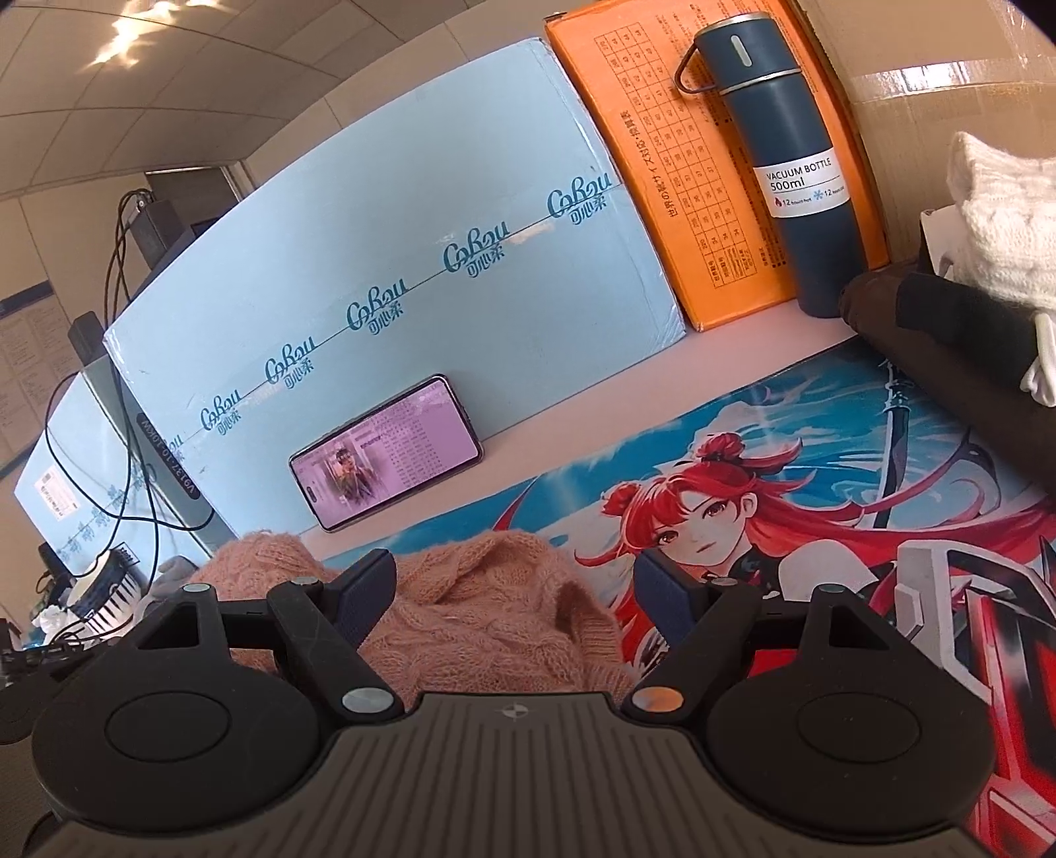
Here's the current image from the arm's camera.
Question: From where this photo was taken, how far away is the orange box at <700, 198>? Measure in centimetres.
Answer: 33.0 centimetres.

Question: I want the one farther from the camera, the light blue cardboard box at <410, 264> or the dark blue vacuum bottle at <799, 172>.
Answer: The light blue cardboard box.

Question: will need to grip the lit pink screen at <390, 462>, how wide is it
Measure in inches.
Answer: 2.7 inches.

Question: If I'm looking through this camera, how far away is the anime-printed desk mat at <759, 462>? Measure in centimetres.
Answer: 21.9 centimetres.

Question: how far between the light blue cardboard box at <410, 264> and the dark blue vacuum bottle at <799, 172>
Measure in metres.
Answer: 0.288 metres.

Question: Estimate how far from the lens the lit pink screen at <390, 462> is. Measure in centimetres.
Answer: 39.0 centimetres.

